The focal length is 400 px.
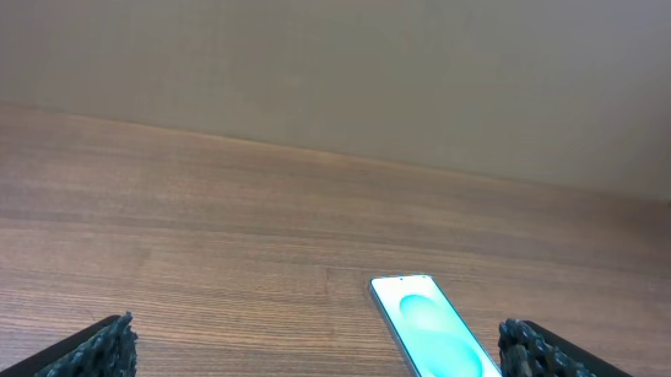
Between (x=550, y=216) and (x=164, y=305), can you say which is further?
(x=550, y=216)

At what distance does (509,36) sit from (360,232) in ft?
1.227

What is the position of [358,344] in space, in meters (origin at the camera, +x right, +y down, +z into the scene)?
(0.019, 0.125, 0.315)

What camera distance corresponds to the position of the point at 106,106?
57.1 cm

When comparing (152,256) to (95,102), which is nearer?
(152,256)

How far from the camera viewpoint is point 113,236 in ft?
1.187

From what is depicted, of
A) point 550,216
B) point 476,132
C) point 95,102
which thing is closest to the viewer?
point 95,102

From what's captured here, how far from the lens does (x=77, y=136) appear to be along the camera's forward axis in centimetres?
51.1

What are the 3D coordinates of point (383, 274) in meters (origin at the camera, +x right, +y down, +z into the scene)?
(0.048, 0.086, 0.398)

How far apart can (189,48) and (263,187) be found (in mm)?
225

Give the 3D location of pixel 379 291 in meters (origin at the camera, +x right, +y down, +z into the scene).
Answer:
(0.040, 0.095, 0.364)

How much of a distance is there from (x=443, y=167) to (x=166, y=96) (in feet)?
1.488

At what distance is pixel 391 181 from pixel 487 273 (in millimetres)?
204

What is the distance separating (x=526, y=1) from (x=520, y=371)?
1.968 ft

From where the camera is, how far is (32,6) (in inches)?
19.66

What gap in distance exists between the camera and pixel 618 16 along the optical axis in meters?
0.585

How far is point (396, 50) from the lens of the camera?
577mm

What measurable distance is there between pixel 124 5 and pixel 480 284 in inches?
21.71

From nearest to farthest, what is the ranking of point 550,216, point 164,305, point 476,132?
point 164,305
point 550,216
point 476,132

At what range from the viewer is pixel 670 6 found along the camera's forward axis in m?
0.587

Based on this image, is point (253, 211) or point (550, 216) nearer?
point (253, 211)

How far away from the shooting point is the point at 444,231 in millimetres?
500

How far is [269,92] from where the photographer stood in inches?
23.13
